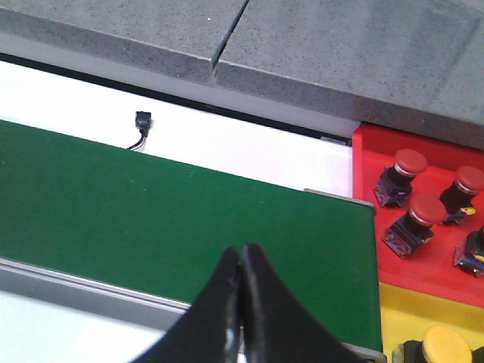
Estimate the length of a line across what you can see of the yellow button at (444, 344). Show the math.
True span: about 3.6 cm
Edges: (423, 344), (466, 344)
Span in pixels = 466 - 423 = 43 px
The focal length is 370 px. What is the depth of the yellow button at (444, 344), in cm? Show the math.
Distance from the camera = focal length * true span / span in pixels = 370 * 3.6 / 43 = 31.0 cm
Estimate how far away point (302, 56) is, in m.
0.534
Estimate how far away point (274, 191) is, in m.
0.391
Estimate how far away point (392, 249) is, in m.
0.439
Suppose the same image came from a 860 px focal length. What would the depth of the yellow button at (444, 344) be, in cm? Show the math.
Distance from the camera = focal length * true span / span in pixels = 860 * 3.6 / 43 = 72.0 cm
